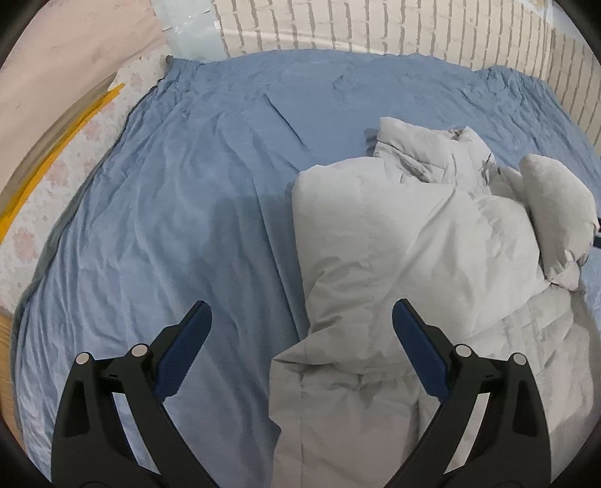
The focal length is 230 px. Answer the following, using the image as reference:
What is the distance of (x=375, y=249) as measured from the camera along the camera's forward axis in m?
0.186

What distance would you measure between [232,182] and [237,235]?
0.332ft

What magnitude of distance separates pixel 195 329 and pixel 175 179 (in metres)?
0.354

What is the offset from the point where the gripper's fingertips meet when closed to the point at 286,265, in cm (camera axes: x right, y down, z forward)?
(-1.2, -0.8, 13.0)

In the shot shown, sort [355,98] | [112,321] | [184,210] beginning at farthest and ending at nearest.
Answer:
[355,98] → [184,210] → [112,321]

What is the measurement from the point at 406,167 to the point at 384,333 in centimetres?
24.4

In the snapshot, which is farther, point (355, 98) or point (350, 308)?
point (355, 98)

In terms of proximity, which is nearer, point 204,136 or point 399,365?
point 399,365

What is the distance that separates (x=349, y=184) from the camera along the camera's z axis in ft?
0.709

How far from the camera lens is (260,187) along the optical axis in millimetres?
322

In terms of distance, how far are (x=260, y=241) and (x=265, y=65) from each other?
74.2 centimetres

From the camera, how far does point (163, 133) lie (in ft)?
1.582

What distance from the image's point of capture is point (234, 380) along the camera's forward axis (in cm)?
19.4

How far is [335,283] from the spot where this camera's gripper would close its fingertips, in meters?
0.065

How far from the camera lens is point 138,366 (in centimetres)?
5.4

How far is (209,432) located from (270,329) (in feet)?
0.438

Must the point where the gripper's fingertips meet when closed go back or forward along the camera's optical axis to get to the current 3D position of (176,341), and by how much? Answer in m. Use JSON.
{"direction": "back", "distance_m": 0.058}

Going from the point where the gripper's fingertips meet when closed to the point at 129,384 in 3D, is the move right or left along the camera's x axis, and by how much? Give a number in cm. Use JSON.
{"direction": "left", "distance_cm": 5.1}

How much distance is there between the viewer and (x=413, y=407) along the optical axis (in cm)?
13.7

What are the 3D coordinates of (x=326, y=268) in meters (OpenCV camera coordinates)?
(0.024, 0.023, 0.194)

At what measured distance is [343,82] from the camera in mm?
509

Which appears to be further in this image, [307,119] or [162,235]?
[307,119]

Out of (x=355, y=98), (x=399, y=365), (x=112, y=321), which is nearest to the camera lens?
(x=399, y=365)

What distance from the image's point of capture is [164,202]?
33.2cm

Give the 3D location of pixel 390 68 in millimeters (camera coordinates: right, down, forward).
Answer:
(301, -565, 555)

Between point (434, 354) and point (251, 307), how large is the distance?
0.645 ft

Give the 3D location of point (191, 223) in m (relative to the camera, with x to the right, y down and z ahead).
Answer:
(-0.148, -0.026, 0.300)
